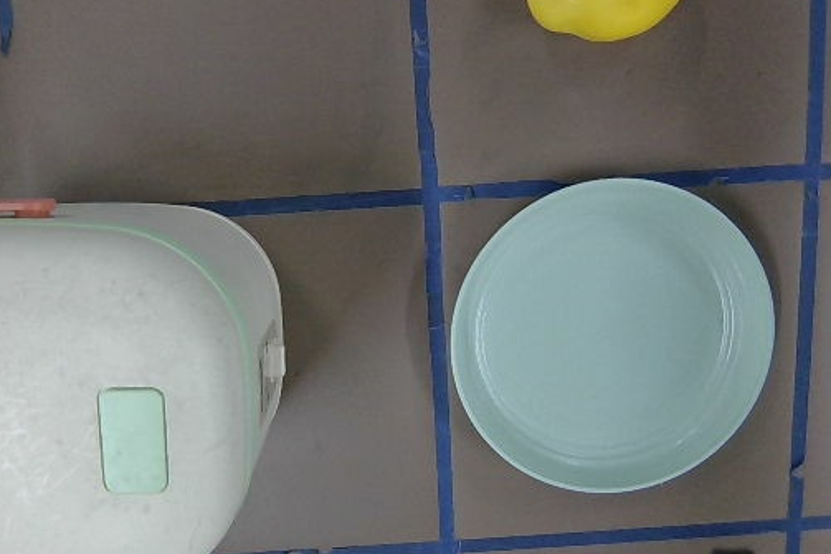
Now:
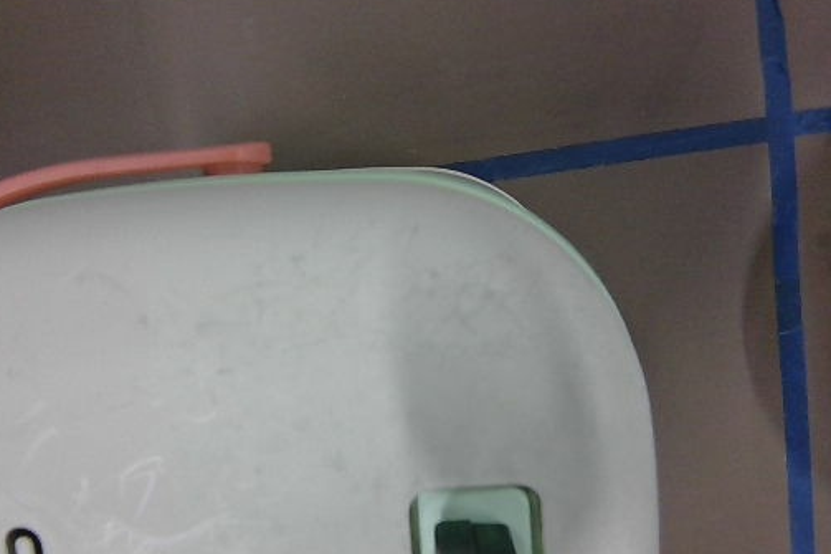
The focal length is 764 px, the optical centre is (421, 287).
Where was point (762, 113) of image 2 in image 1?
[419, 185]
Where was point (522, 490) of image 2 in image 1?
[156, 390]
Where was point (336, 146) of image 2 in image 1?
[137, 182]
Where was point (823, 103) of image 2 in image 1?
[457, 182]
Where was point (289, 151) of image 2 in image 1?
[105, 183]
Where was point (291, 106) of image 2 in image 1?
[107, 153]
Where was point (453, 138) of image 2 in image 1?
[218, 184]
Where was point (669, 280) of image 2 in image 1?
[359, 289]
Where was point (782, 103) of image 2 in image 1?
[432, 180]
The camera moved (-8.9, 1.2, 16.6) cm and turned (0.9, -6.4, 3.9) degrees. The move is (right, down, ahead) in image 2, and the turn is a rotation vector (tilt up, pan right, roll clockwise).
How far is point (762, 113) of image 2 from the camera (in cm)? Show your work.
Match in image 1: (419, 185)
Lens distortion: small
With the camera's turn undone = (419, 185) rotated by (-0.9, 6.4, -3.9) degrees = (498, 194)
Disparity in x = 498 - 762 = -264 px
Pixels from centre = 498 - 421 = 77 px
Depth = (focal length × move right - pixels from centre × move ahead) / disparity = (764 × (-8.9) - 77 × 16.6) / (-264) = (-6799.6 - 1278.2) / (-264) = -8077.8 / (-264) = 30.6 cm
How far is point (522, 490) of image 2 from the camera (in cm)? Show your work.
Match in image 1: (156, 390)
Lens distortion: small
With the camera's turn undone = (156, 390) rotated by (-0.9, 6.4, -3.9) degrees = (256, 413)
Disparity in x = 256 - 522 = -266 px
Pixels from centre = 256 - 421 = -165 px
Depth = (focal length × move right - pixels from centre × move ahead) / disparity = (764 × (-8.9) - (-165) × 16.6) / (-266) = (-6799.6 - (-2739)) / (-266) = -4060.6 / (-266) = 15.3 cm
